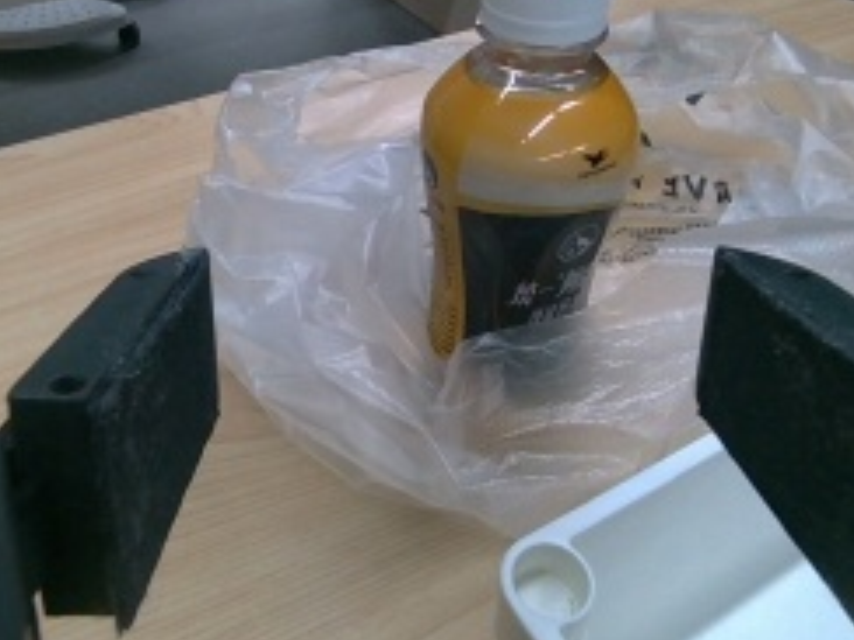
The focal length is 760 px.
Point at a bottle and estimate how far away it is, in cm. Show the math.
Pixel: (530, 134)
Endpoints: (425, 149), (638, 140)
Apparent span = sqrt((638 - 425)^2 + (149 - 140)^2) = 213 px
Actual span ≈ 5.5 cm
Depth = focal length * actual span / apparent span = 760 * 5.5 / 213 = 19.6 cm
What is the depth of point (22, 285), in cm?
33.8
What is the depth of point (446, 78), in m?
0.204
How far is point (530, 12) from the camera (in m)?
0.174
